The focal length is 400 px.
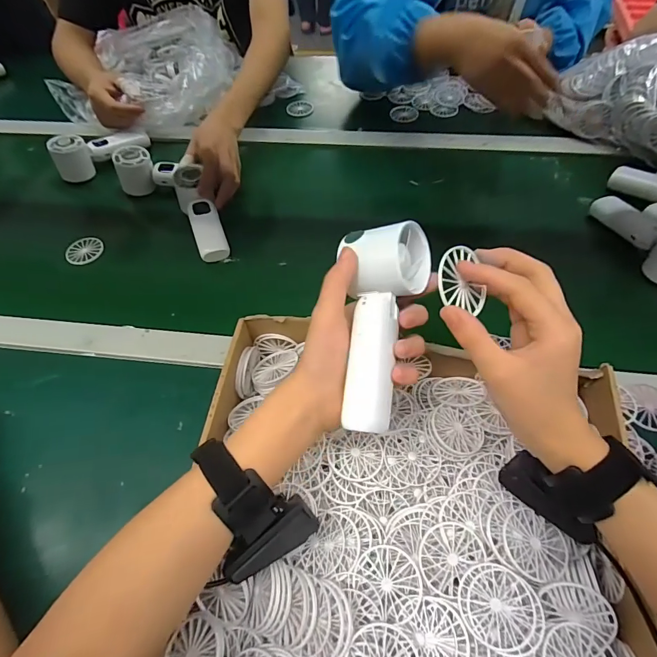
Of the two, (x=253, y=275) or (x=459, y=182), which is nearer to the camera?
(x=459, y=182)

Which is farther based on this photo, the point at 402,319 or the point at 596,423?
the point at 596,423

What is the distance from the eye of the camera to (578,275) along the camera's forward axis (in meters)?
0.64

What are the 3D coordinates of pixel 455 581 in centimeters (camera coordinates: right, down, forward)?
(9.4, 18.9, 29.5)

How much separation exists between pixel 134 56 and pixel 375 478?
3.076ft

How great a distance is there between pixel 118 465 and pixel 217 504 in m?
0.21

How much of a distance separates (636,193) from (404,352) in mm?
529

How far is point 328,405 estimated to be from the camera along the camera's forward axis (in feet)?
0.94

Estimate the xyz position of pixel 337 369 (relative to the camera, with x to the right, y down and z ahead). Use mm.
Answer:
(7, 29, 284)

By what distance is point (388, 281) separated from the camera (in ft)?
0.92

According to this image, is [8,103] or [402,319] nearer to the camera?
[402,319]

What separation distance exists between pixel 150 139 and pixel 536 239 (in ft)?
2.31

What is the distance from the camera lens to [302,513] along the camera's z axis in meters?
0.29

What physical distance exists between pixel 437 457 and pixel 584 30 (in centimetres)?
85.3

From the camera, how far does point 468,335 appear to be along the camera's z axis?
0.854 ft

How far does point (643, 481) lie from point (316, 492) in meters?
0.23

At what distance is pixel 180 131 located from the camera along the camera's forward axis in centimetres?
73.7

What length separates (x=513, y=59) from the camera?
0.50 metres

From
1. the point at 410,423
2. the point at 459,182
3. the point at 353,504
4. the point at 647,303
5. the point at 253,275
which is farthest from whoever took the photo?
the point at 253,275

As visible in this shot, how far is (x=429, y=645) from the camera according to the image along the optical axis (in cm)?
27.5

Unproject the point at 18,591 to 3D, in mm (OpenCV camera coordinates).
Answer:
(-274, 232, 350)

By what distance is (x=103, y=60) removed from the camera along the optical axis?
805mm

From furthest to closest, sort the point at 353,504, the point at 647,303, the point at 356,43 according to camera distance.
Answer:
the point at 356,43, the point at 647,303, the point at 353,504
